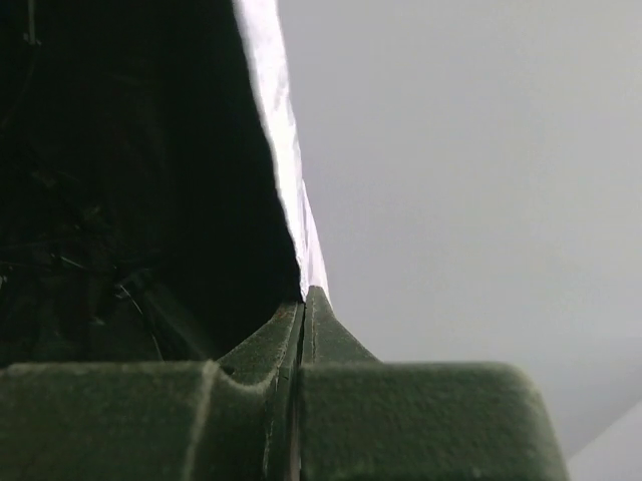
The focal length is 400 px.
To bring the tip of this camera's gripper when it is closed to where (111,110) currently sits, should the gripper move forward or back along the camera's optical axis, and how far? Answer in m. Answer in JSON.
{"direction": "forward", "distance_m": 0.105}

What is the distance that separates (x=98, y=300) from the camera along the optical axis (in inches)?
11.37

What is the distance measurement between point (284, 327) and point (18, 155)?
0.27 m

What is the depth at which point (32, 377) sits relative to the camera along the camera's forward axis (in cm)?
3.4

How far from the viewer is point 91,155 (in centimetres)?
26.2

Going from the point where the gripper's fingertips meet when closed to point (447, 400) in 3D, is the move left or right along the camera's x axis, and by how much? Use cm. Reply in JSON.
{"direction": "right", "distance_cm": 1.6}

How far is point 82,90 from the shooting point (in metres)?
0.25

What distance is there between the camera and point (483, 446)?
0.098 feet

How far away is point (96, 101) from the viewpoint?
0.25 metres

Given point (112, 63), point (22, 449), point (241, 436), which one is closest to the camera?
point (22, 449)

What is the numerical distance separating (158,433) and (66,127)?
0.29 meters

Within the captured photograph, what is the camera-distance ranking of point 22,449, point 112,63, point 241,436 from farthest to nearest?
point 112,63 → point 241,436 → point 22,449

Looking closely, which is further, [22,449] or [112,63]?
[112,63]

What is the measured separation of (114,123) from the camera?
0.26 m

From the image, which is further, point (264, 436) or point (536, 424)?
point (264, 436)

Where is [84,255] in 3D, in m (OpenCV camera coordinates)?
(-0.172, 0.009, 0.281)

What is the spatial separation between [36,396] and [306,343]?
0.06 meters

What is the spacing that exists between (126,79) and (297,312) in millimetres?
218

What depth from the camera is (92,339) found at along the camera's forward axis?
0.29m

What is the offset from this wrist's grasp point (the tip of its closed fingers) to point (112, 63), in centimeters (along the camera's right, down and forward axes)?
(-12.8, -13.3, 9.8)

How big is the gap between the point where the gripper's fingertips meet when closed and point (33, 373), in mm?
117

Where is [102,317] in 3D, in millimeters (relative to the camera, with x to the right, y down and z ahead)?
(-165, 56, 291)

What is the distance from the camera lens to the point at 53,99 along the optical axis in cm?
25.3

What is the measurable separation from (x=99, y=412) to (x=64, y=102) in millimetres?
288

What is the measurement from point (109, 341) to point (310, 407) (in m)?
0.31

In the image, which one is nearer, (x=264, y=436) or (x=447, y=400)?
(x=447, y=400)

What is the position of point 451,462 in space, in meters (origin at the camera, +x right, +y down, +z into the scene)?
(0.010, 0.016, 0.029)
